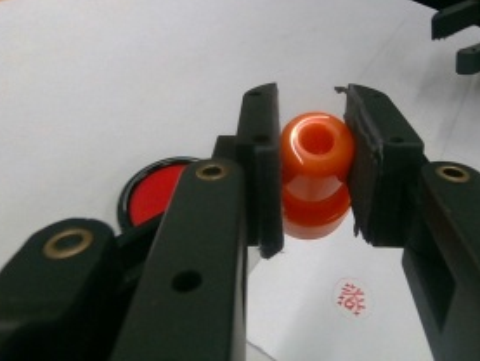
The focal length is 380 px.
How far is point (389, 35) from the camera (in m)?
0.41
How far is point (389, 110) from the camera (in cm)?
9.6
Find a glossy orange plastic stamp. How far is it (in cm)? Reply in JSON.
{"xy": [317, 144], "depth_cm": 10.4}
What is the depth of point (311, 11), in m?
0.41
